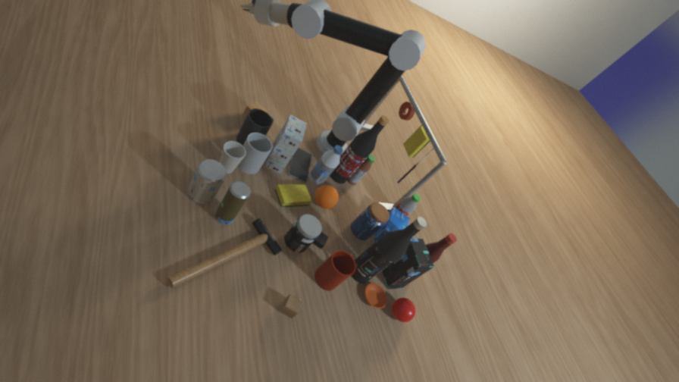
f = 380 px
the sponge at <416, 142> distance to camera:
1.37 m
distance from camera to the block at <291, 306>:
0.94 m
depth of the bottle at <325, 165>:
1.24 m
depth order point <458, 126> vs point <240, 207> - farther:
point <458, 126>
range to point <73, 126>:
0.96 m
